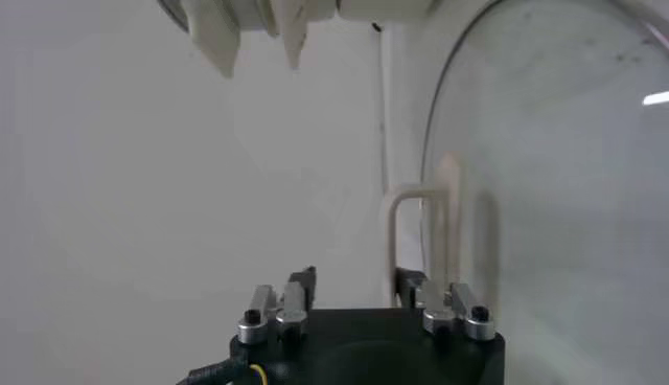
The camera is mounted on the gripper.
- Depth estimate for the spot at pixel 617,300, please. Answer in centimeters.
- Around 13.5 cm.
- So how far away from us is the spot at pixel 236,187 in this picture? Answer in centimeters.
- 57.8 cm, roughly.
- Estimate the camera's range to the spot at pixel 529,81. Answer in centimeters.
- Looks like 18.1 cm.
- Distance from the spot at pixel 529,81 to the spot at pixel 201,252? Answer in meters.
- Straight line: 0.544 m.
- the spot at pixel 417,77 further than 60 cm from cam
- no
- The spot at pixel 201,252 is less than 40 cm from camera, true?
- no
